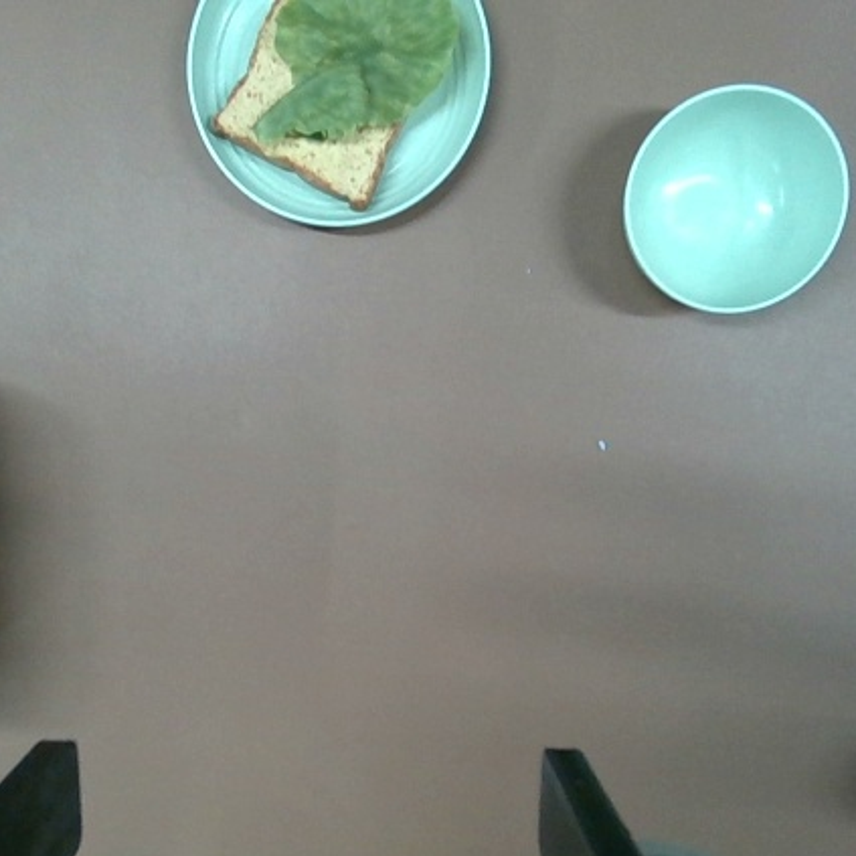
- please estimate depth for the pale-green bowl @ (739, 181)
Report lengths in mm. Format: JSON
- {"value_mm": 510}
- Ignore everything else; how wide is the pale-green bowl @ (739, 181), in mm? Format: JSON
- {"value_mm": 130}
